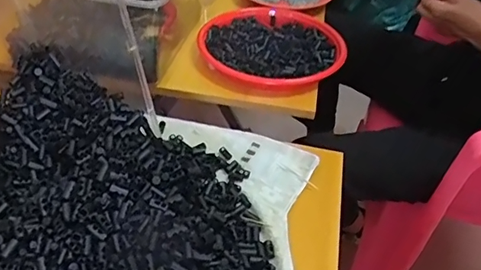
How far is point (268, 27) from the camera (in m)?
0.776
